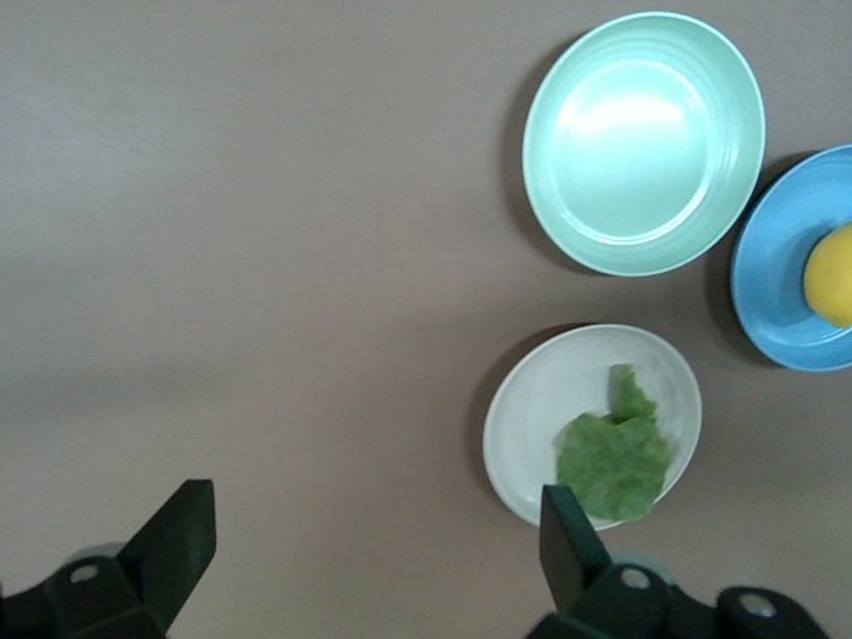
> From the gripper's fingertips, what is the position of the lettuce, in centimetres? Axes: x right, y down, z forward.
(19.3, 7.8, 33.6)
